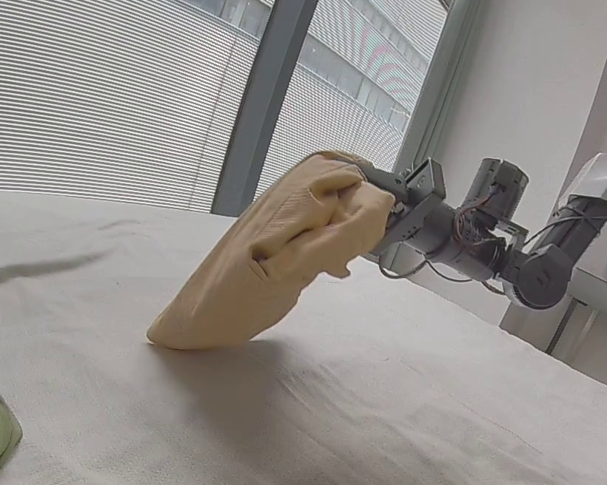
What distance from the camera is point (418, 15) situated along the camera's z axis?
197.1 centimetres

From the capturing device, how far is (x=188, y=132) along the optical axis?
1.409m

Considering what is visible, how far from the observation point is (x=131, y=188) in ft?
4.235

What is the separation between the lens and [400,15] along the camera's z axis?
188.0cm

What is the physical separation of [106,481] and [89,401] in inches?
3.43

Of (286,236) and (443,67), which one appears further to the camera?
(443,67)

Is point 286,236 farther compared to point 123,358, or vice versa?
point 123,358

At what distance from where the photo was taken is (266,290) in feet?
1.017

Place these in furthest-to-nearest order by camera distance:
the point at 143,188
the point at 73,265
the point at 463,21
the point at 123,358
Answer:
the point at 463,21
the point at 143,188
the point at 73,265
the point at 123,358

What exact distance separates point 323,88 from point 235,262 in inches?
62.18

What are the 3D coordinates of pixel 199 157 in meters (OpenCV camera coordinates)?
(-0.393, -0.337, 1.479)

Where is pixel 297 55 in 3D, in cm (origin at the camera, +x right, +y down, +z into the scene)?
(-2.5, -74.9, 151.7)

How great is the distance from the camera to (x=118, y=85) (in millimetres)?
1161

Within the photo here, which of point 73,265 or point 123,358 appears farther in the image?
point 73,265

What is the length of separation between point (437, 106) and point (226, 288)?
2.103 m

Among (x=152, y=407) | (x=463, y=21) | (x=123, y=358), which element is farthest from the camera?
(x=463, y=21)

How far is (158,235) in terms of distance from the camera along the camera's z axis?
85.2 cm

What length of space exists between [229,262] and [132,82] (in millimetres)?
1143

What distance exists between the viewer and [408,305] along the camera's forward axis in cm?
96.5

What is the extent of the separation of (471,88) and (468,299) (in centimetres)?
120.9

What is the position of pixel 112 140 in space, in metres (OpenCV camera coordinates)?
(-0.609, -0.353, 1.195)

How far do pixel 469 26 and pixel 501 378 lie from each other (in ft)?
7.072

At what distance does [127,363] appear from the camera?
333 millimetres
